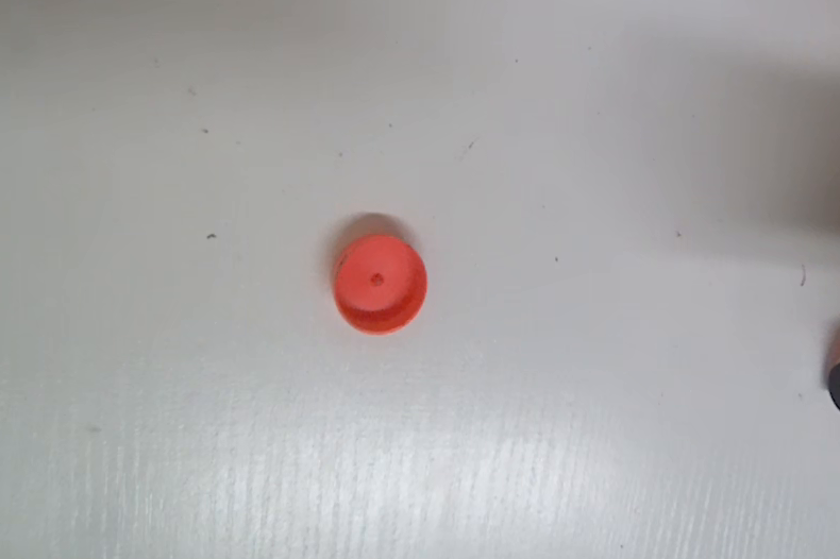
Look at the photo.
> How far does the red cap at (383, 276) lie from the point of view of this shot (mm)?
204 mm.
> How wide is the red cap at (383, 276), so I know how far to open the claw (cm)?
2.6 cm.
